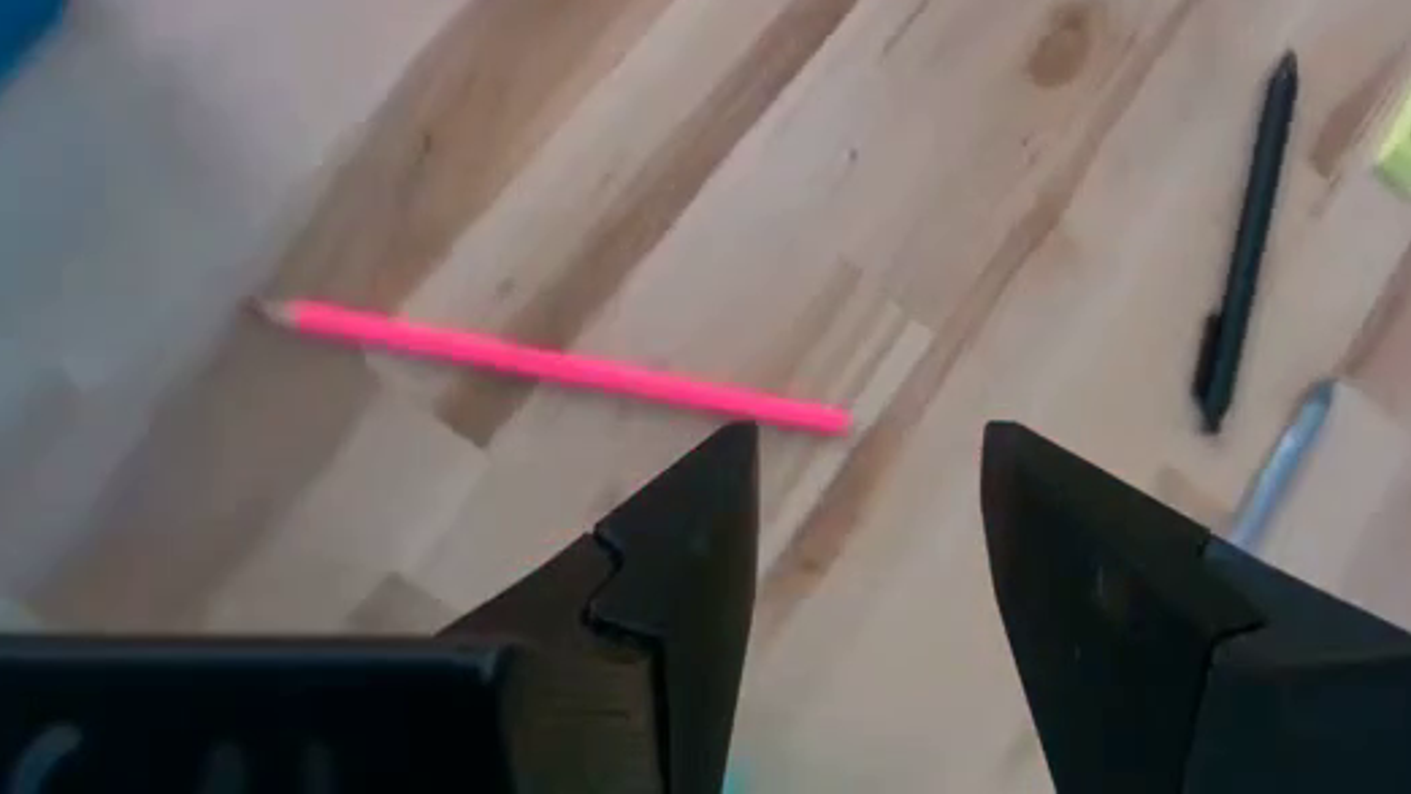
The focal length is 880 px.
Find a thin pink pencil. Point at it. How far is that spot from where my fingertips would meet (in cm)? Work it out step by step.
Where the fingertips would meet: pixel (886, 468), depth ~ 11.0 cm
Thin pink pencil: pixel (315, 318), depth ~ 24.2 cm
Ahead = object depth - fingertip depth = 24.2 - 11.0 = 13.2 cm
Right of the fingertips ~ -14.6 cm
Down from the fingertips ~ -1.8 cm
Straight-line distance = sqrt(ahead**2 + right**2 + down**2) = sqrt(13.2**2 + (-14.6)**2 + (-1.8)**2) = 19.8 cm
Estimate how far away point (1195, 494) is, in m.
0.309
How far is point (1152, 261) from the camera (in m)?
0.311
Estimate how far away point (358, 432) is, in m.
0.247
